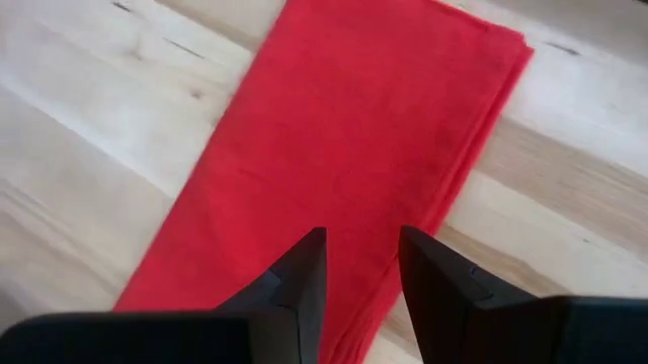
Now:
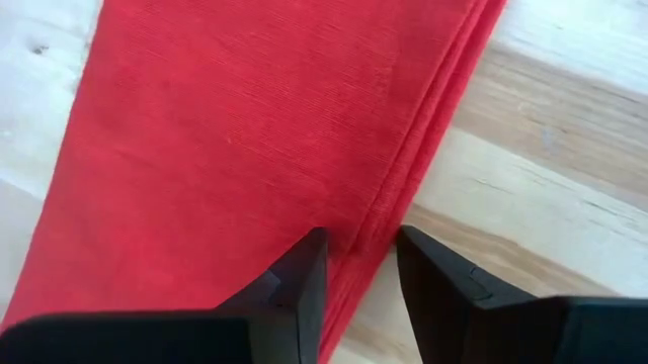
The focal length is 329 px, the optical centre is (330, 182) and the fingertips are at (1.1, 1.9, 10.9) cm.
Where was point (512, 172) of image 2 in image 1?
[524, 210]
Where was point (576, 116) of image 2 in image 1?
[569, 174]
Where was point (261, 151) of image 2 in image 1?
[344, 174]
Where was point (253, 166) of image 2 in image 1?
[337, 185]
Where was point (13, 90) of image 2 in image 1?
[172, 119]
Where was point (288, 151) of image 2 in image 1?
[363, 176]
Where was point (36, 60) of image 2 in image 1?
[193, 101]
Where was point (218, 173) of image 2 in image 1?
[309, 188]
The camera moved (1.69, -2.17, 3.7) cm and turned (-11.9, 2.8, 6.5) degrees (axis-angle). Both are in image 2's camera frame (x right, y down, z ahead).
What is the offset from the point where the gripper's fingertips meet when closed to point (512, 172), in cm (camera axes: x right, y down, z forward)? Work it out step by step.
Same point in image 1: (524, 210)
Lens distortion: small
With the camera's turn undone = (524, 210) rotated by (11.9, -2.8, -6.5) degrees = (503, 121)
Parallax in y = 121 - 172 = -51 px
Pixels from centre = 121 - 182 = -61 px
Depth = (focal length × move down - pixels from centre × move ahead) / parallax = (329 × (-2.17) - (-61) × 3.7) / (-51) = (-713.93 - (-225.7)) / (-51) = -488.23 / (-51) = 9.6 cm
Right of the camera = (x - centre x) × depth / focal length = (512 - 330) × 9.6 / 329 = 5.3 cm
Down from the camera = (y - centre y) × depth / focal length = (172 - 182) × 9.6 / 329 = -0.3 cm
From the fingertips = (right, down, depth) - fingertips = (5.3, -0.3, 9.6) - (1.1, 1.9, 10.9) = (4.2, -2.2, -1.3) cm
Between the fingers? no
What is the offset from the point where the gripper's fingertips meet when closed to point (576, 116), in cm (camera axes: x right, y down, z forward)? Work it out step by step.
Same point in image 1: (569, 174)
Lens distortion: small
With the camera's turn undone = (569, 174) rotated by (11.9, -2.8, -6.5) degrees = (547, 79)
Parallax in y = 79 - 116 = -37 px
Pixels from centre = 79 - 182 = -103 px
Depth = (focal length × move down - pixels from centre × move ahead) / parallax = (329 × (-2.17) - (-103) × 3.7) / (-37) = (-713.93 - (-381.1)) / (-37) = -332.83 / (-37) = 9.0 cm
Right of the camera = (x - centre x) × depth / focal length = (576 - 330) × 9.0 / 329 = 6.7 cm
Down from the camera = (y - centre y) × depth / focal length = (116 - 182) × 9.0 / 329 = -1.8 cm
From the fingertips = (right, down, depth) - fingertips = (6.7, -1.8, 9.0) - (1.1, 1.9, 10.9) = (5.6, -3.7, -1.9) cm
Between the fingers? no
